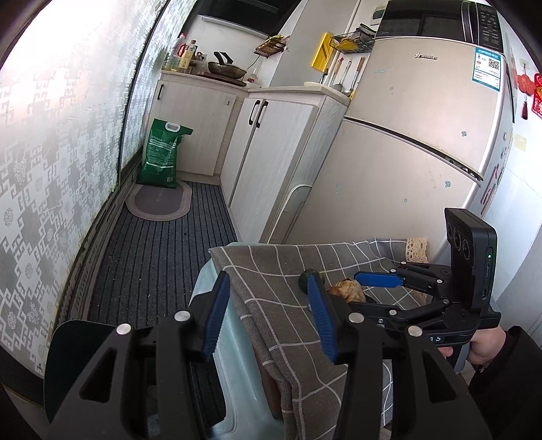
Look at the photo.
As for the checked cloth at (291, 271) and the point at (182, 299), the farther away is the point at (182, 299).
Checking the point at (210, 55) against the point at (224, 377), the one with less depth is the point at (224, 377).
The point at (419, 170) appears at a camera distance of 300 millimetres.
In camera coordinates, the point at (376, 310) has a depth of 160 millimetres.
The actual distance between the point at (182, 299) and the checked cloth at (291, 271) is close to 539 millimetres.
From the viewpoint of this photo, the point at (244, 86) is 1125 millimetres away.
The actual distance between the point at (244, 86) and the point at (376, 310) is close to 1392 millimetres.
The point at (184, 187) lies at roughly 1280 millimetres from the camera.
